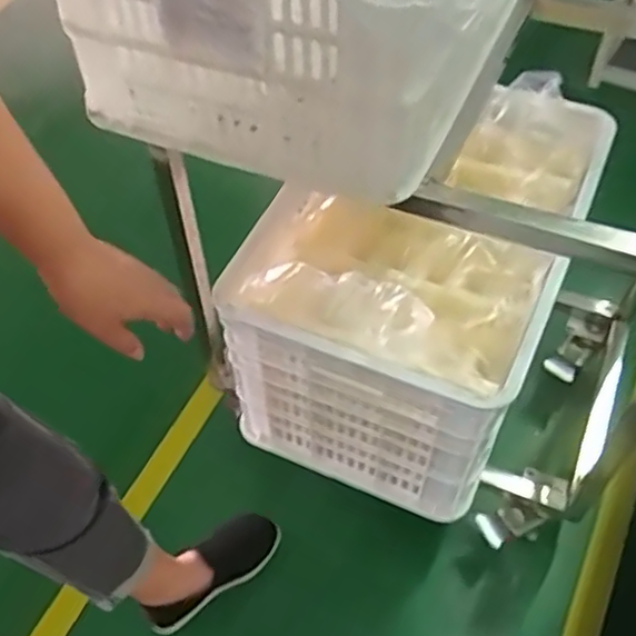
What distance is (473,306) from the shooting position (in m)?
0.83

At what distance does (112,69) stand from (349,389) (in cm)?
41.7

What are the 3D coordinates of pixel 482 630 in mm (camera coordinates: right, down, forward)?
(250, 475, 1021)

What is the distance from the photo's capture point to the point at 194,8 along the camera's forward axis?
585mm

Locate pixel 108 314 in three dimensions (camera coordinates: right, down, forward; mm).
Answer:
(-156, -2, 515)

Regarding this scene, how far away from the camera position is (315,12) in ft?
1.76

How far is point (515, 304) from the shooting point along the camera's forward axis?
83.9 centimetres

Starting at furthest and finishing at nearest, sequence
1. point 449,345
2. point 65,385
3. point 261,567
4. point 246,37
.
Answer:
point 261,567 → point 65,385 → point 449,345 → point 246,37

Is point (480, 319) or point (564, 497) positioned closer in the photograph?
point (480, 319)

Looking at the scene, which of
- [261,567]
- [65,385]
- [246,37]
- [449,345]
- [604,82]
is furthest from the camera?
[604,82]

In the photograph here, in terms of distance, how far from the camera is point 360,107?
56.6 cm

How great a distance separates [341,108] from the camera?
583mm

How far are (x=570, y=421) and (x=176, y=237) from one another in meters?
0.78

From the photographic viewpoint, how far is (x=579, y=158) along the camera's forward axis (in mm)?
952

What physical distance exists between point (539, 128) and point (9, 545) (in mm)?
852

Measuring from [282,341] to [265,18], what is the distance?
340mm

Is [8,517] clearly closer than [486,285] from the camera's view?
Yes

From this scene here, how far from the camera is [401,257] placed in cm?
96.0

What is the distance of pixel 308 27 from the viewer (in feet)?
1.80

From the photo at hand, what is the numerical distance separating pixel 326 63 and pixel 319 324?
0.32 m

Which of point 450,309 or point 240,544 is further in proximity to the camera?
point 240,544

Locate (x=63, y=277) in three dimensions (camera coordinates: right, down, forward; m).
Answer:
(-0.176, -0.028, 0.483)

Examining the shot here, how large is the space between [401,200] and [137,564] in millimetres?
551
